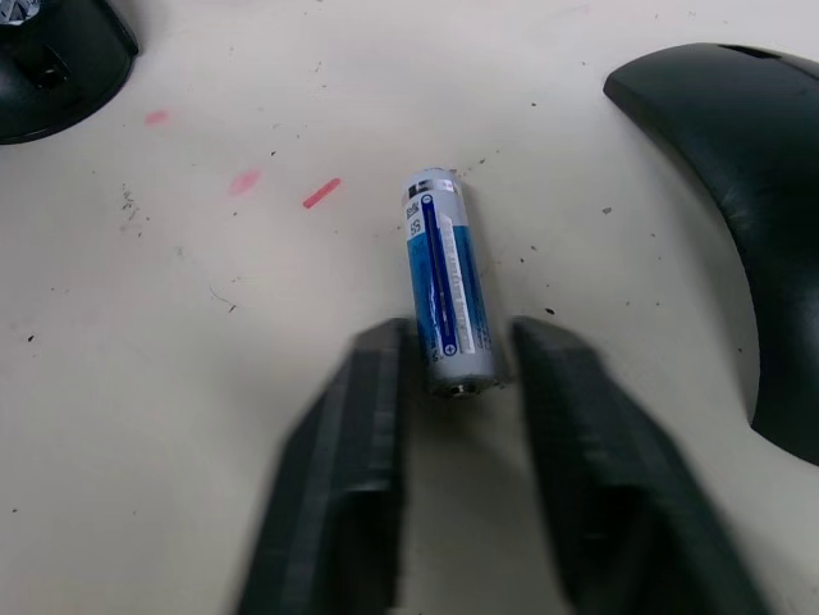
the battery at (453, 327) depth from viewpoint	9.4 centimetres
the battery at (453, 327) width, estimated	1.3 centimetres
